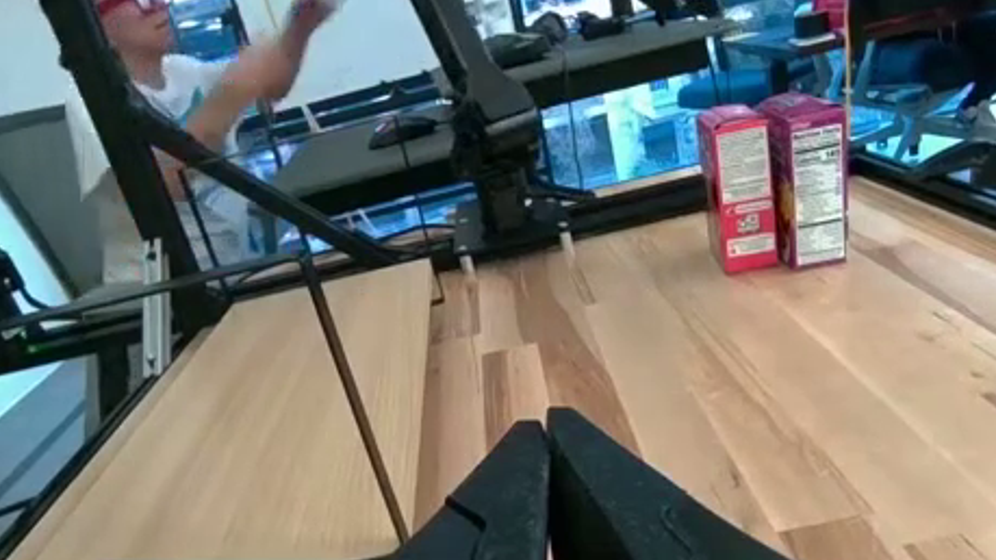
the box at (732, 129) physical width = 5 cm.
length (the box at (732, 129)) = 13 cm.
